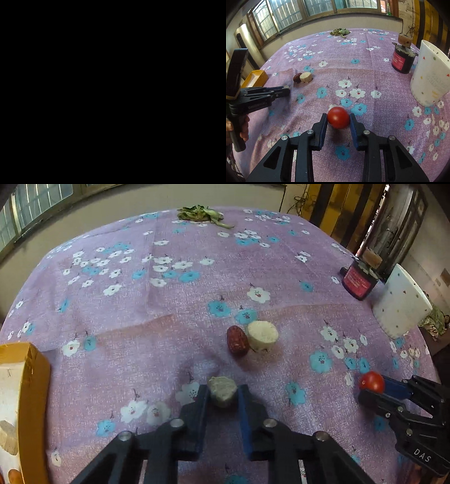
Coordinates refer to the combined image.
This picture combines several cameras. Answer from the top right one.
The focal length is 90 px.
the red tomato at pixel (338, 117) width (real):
0.03 m
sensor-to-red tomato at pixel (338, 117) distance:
0.10 m
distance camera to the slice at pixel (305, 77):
0.18 m
